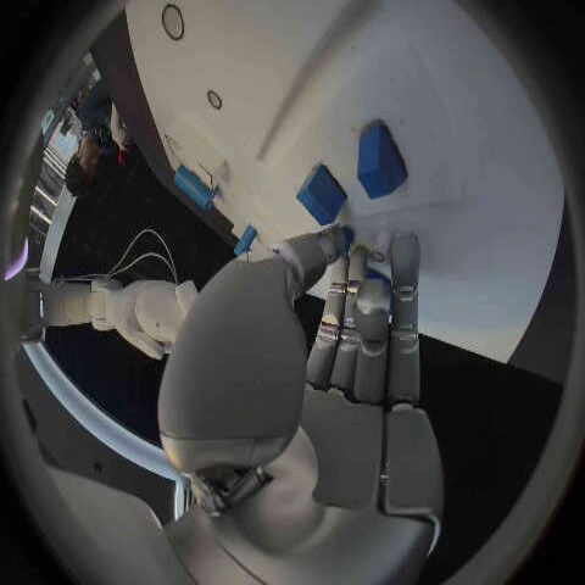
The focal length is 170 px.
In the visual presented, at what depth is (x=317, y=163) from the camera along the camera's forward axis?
79 millimetres

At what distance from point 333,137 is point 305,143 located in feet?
0.058

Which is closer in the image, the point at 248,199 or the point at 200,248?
the point at 248,199

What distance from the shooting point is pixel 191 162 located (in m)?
0.144

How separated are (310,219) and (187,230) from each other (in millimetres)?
518

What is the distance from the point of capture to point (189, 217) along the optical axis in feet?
1.536

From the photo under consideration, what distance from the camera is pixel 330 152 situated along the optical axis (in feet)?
0.227

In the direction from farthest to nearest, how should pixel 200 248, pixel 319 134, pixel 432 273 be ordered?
pixel 200 248 → pixel 432 273 → pixel 319 134

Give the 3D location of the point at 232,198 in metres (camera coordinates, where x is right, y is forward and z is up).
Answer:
(-0.081, 0.196, 0.099)

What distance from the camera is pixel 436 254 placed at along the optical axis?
7.5 cm

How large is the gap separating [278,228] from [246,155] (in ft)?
0.268

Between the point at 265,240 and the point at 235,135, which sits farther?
the point at 265,240

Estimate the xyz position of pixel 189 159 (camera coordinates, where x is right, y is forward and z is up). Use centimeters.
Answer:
(-11.5, 13.9, 11.8)

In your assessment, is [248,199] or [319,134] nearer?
[319,134]

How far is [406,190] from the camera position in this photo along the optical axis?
2.33 inches

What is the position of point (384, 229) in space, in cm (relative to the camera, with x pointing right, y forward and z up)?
(5.5, 9.1, 3.1)

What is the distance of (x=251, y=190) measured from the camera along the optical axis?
0.150 metres

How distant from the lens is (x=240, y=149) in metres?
0.103

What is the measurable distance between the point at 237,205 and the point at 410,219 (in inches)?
7.92

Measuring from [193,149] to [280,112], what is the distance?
4.64 inches

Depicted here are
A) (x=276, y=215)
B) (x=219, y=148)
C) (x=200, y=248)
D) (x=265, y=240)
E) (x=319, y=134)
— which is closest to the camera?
(x=319, y=134)

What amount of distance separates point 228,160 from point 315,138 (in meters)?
0.100

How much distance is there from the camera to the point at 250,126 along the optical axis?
3.08 inches
